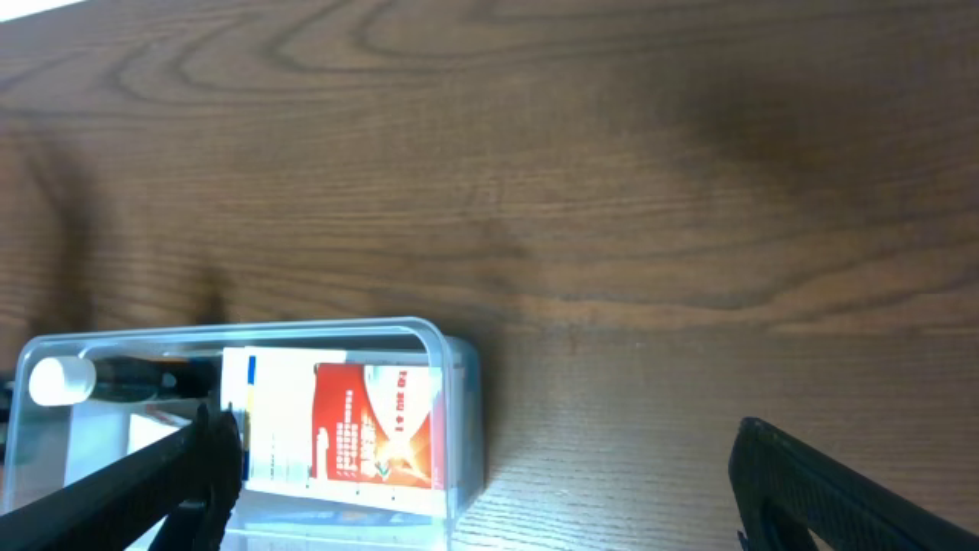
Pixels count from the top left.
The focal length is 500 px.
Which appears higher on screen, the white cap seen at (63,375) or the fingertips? In the image, the white cap seen at (63,375) appears higher than the fingertips.
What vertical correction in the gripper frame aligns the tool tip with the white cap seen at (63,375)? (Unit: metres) For the arm to point straight at the white cap seen at (63,375), its up/down shift in the gripper's own frame is 0.111 m down.
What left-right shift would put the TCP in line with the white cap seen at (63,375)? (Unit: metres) Roughly 0.260 m left for the white cap seen at (63,375).
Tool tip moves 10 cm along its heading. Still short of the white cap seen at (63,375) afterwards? Yes.
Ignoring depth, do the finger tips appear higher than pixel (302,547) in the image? Yes.
